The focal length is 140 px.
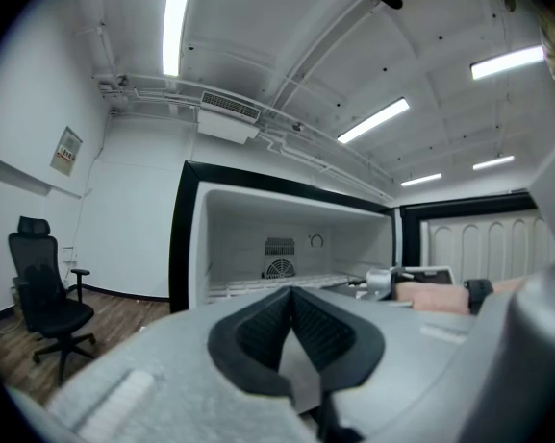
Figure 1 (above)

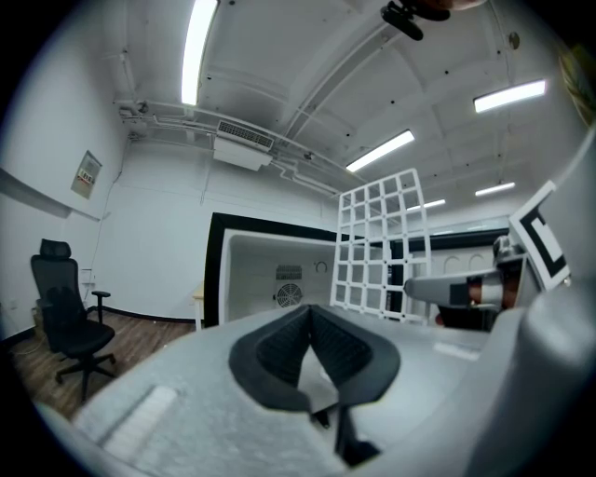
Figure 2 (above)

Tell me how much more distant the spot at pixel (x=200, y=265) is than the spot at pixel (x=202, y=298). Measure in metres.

I'd say 0.6 metres.

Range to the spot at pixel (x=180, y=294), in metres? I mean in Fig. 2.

I'd estimate 1.7 metres.

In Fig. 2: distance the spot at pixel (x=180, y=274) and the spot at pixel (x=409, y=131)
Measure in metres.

3.9 metres

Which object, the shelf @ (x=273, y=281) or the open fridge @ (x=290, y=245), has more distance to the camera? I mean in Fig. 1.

Looks like the open fridge.

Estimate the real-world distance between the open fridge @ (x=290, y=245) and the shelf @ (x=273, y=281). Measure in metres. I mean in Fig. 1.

Around 0.1 metres, point to point.

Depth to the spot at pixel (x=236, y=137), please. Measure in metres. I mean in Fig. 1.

About 2.2 metres.

